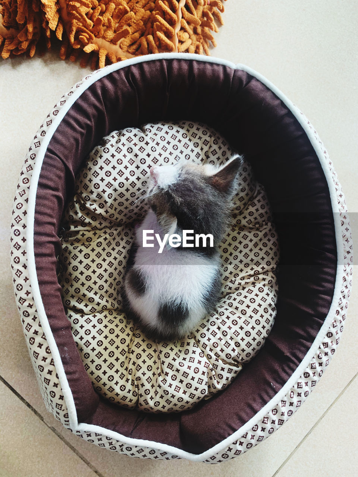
(1) Would a 19 centimetres slot accommodate the cream patterned cushion seen at (106, 267) widthwise?
(1) No
(2) Yes
Solution: 1
(2) How wide is the sleeping cat seen at (179, 265) where the fingers would close on it?
(1) 26.2 centimetres
(2) 15.2 centimetres
(3) 8.9 centimetres
(4) 5.2 centimetres
Solution: 3
(3) what is distance between the sleeping cat seen at (179, 265) and the cream patterned cushion seen at (106, 267)
(1) 9.9 centimetres
(2) 18.5 centimetres
(3) 34.5 centimetres
Solution: 1
